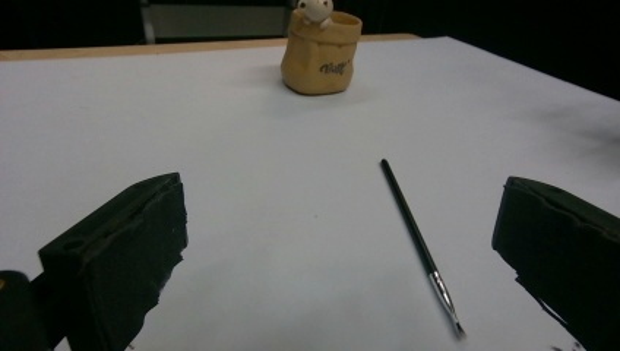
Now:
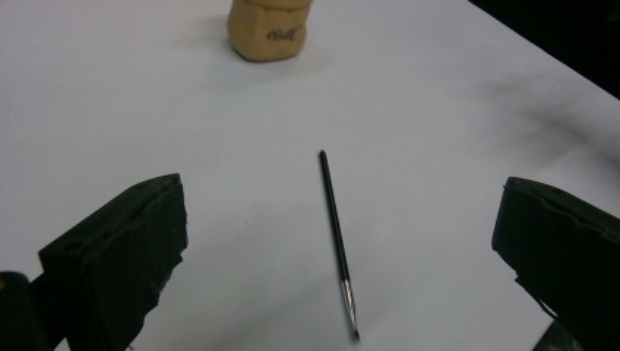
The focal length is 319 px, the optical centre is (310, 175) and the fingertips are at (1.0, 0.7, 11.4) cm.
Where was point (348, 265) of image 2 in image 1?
[432, 258]
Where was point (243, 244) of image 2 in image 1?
[313, 238]
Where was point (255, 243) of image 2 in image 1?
[325, 236]
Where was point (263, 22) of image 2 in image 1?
[317, 56]
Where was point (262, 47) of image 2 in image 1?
[315, 79]
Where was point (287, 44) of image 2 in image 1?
[337, 77]
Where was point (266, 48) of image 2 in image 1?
[319, 81]
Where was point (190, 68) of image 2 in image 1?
[249, 99]
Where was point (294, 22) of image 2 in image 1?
[344, 56]
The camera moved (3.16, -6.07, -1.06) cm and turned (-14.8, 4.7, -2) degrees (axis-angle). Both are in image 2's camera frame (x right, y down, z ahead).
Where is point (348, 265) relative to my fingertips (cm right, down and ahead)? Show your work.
Match in image 1: (432, 258)
Lens distortion: small
Without the rotation = (432, 258) rotated by (14.8, -4.7, 2) degrees = (398, 176)
Parallax in y = 176 − 265 = -89 px
Pixels from centre = 176 − 175 = 1 px
Depth = (focal length × move down − pixels from centre × move ahead) ÷ parallax = (319 × (-6.07) − 1 × (-1.06)) ÷ (-89) = (-1936.33 − (-1.06)) ÷ (-89) = -1935.27 ÷ (-89) = 21.7 cm
Right of the camera = (x − centre x) × depth ÷ focal length = (348 − 310) × 21.7 ÷ 319 = 2.6 cm
Down from the camera = (y − centre y) × depth ÷ focal length = (265 − 175) × 21.7 ÷ 319 = 6.1 cm
Offset = (right, down, depth) − fingertips = (2.6, 6.1, 21.7) − (1.0, 0.7, 11.4) = (1.6, 5.4, 10.3) cm
Between the fingers? no
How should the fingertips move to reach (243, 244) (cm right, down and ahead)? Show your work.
Match in image 1: (313, 238)
Lens distortion: small
Without the rotation = (313, 238) rotated by (14.8, -4.7, 2) degrees = (286, 154)
Parallax in y = 154 − 244 = -90 px
Pixels from centre = 154 − 175 = -21 px
Depth = (focal length × move down − pixels from centre × move ahead) ÷ parallax = (319 × (-6.07) − (-21) × (-1.06)) ÷ (-90) = (-1936.33 − 22.26) ÷ (-90) = -1958.59 ÷ (-90) = 21.8 cm
Right of the camera = (x − centre x) × depth ÷ focal length = (243 − 310) × 21.8 ÷ 319 = -4.6 cm
Down from the camera = (y − centre y) × depth ÷ focal length = (244 − 175) × 21.8 ÷ 319 = 4.7 cm
Offset = (right, down, depth) − fingertips = (-4.6, 4.7, 21.8) − (1.0, 0.7, 11.4) = (-5.6, 4.0, 10.4) cm
Between the fingers? no
